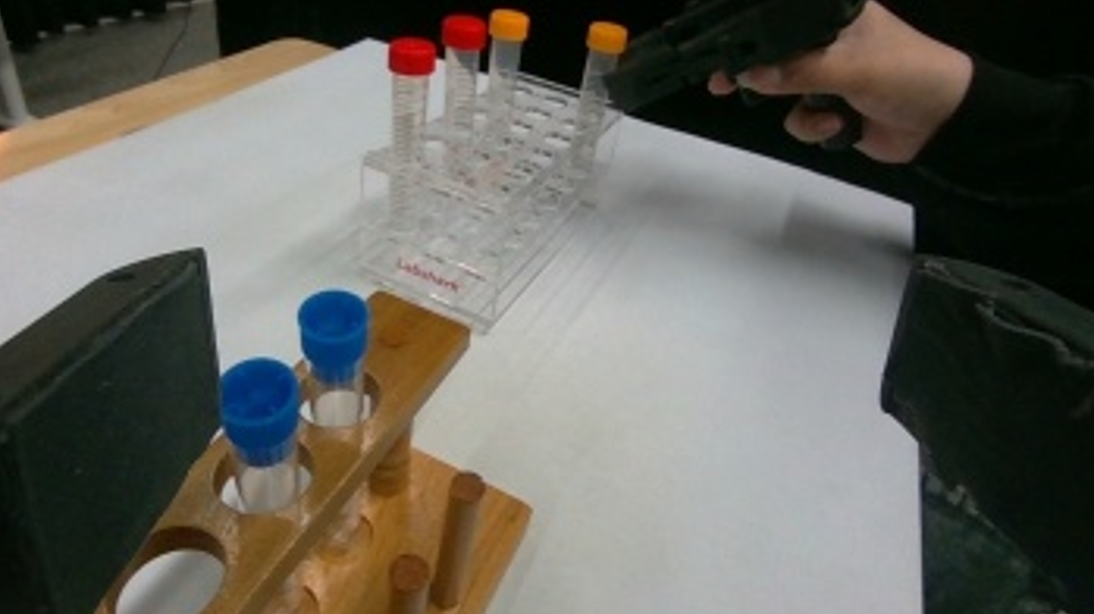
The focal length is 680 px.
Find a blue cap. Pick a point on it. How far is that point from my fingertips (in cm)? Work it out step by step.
Where the fingertips would meet: pixel (543, 296), depth ≈ 11.4 cm
Blue cap: pixel (261, 393), depth ≈ 13.7 cm
Forward = object depth − fingertip depth = 13.7 − 11.4 = 2.3 cm
Right of the fingertips ≈ -5.5 cm
Down from the fingertips ≈ 2.1 cm
Distance = √(forward² + right² + down²) = √(2.3² + (-5.5)² + 2.1²) = 6.3 cm
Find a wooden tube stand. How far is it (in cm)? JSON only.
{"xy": [268, 546], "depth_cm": 14.8}
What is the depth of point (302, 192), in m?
0.427
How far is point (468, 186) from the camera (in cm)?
31.6
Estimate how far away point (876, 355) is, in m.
0.361
